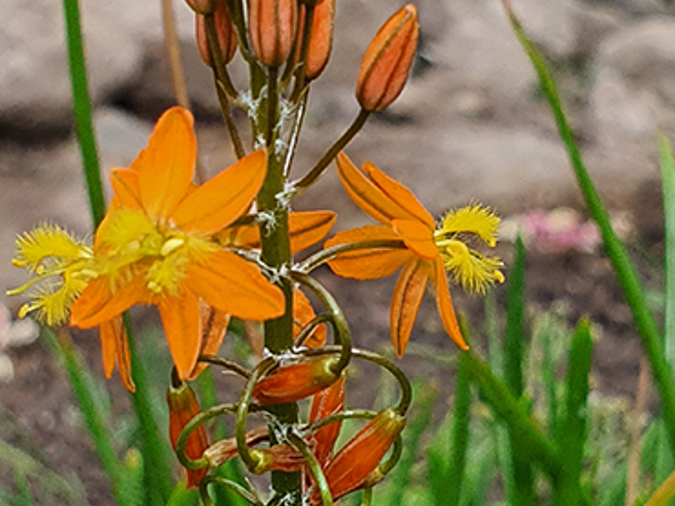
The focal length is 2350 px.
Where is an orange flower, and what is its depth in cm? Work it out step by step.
Pixel: (176, 243)
Endpoints: (179, 375), (186, 112)
Size in pixels = √((186 − 179)² + (375 − 112)²) = 263 px
True size ≈ 2.5 cm
Depth = focal length × true size ÷ size in pixels = 2350 × 2.5 ÷ 263 = 22.3 cm
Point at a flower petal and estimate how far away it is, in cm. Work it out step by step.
Pixel: (166, 165)
Endpoints: (155, 221), (179, 106)
Size in pixels = √((179 − 155)² + (221 − 106)²) = 117 px
True size ≈ 1.1 cm
Depth = focal length × true size ÷ size in pixels = 2350 × 1.1 ÷ 117 = 22.1 cm
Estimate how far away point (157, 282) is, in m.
0.225
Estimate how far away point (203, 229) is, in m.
0.227
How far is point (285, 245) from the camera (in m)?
0.234
